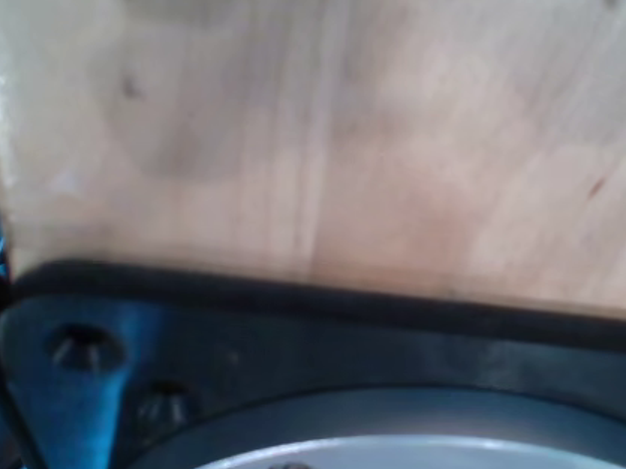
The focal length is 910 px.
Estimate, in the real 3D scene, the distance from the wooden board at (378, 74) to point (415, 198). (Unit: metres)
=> Looks like 0.021 metres.
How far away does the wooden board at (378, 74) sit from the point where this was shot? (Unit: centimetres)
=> It's roughly 10.8 centimetres from the lens.
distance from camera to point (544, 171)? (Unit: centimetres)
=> The camera is 11.7 centimetres from point (544, 171).
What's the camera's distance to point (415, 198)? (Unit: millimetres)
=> It's roughly 121 millimetres from the lens.
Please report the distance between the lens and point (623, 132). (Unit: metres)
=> The camera is 0.112 metres from point (623, 132).
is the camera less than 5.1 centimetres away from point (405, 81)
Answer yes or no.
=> no
